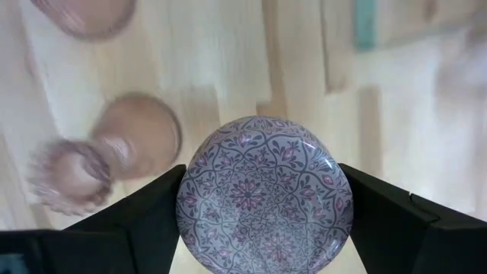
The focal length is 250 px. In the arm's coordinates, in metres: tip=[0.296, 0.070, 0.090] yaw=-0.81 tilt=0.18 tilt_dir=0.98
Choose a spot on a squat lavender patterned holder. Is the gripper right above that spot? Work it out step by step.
Squat lavender patterned holder: pixel (263, 193)
Where the gripper would land: (265, 177)
Offset right in the image ≈ -0.001 m
Offset up in the image ≈ 0.001 m
Image right, in the arm's axes = (cos(yaw), sin(yaw)) = (cos(-0.81), sin(-0.81)) = (0.689, -0.724)
Image up, in the arm's axes = (-sin(yaw), cos(yaw)) = (0.724, 0.689)
Move = offset right × image right + offset up × image up = -0.001 × (0.689, -0.724) + 0.001 × (0.724, 0.689) = (0.000, 0.001) m
New position = tip + move = (0.296, 0.070) + (0.000, 0.001) = (0.296, 0.071) m
Length of the move = √(0.000² + 0.001²) = 0.001 m
Lined up (within 0.02 m)? 0.001 < 0.02, so yes
